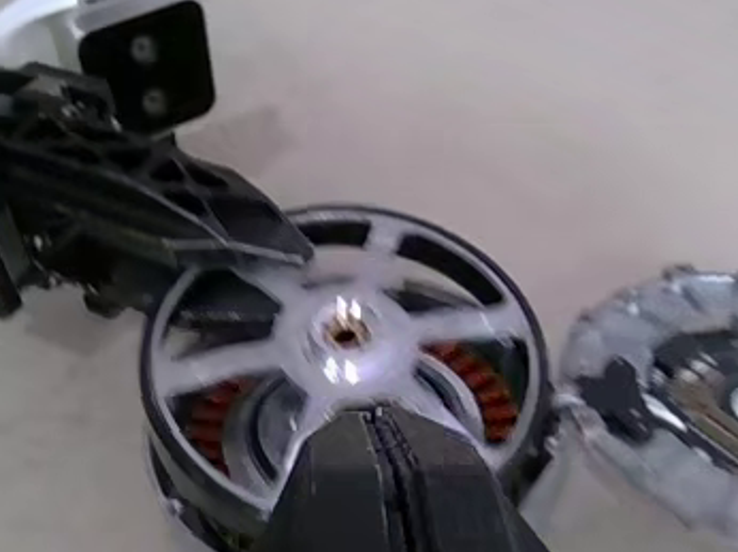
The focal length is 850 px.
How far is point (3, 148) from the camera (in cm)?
18.5
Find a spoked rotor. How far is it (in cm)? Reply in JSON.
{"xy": [399, 314], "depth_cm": 18.0}
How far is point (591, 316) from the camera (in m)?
0.193
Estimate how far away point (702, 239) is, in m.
0.242
